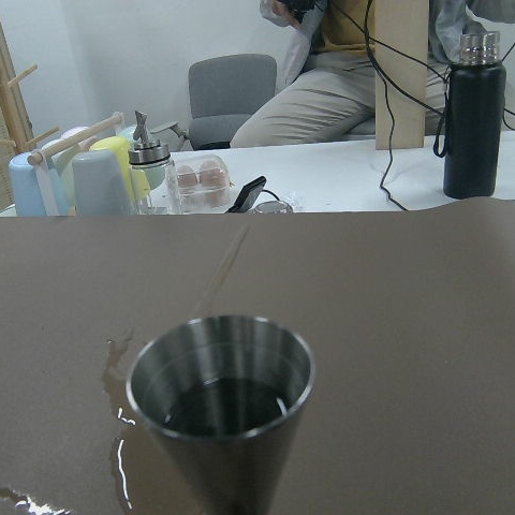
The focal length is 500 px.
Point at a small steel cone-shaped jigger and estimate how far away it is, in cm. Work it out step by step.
Pixel: (232, 472)
Endpoints: (127, 377), (295, 437)
Apparent span = √((295 - 127)² + (437 - 377)²) = 178 px
Real span ≈ 4.6 cm
Distance from the camera = focal length · real span / apparent span = 500 · 4.6 / 178 = 12.9 cm
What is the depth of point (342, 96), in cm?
131.3
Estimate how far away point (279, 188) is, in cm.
91.0
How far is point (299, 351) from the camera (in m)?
0.131
